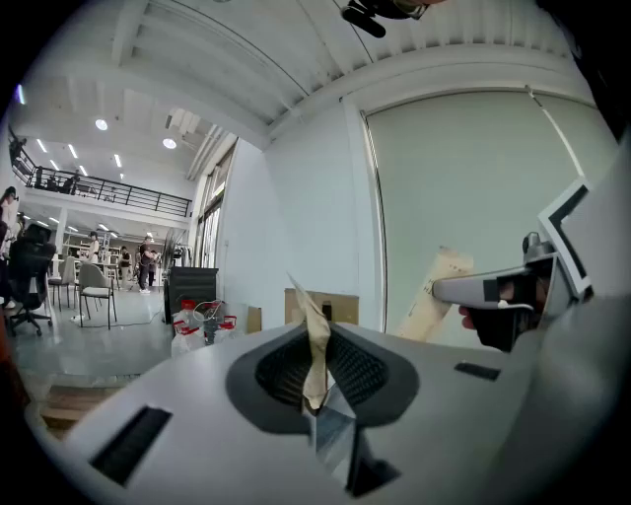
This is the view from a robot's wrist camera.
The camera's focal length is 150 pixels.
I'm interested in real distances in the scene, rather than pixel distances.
Tell me how far it is between the spot at pixel (296, 164) and the spot at pixel (255, 323). -> 1.502 m
Relative to the spot at pixel (373, 263), how far back does the spot at pixel (225, 160) sit? -> 2.793 m
Tell me the distance from the viewpoint to the spot at pixel (312, 279). -> 0.984 m
please estimate depth for the spot at pixel (323, 169) -> 1.002 m
